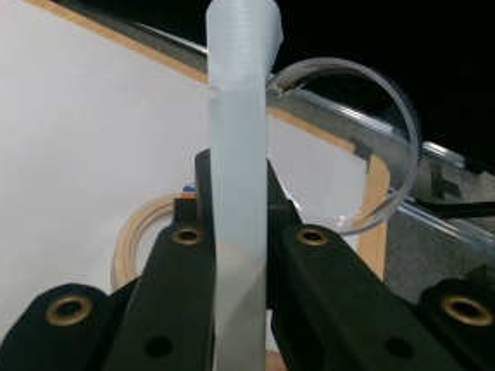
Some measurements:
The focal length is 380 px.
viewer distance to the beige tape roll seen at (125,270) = 167 mm
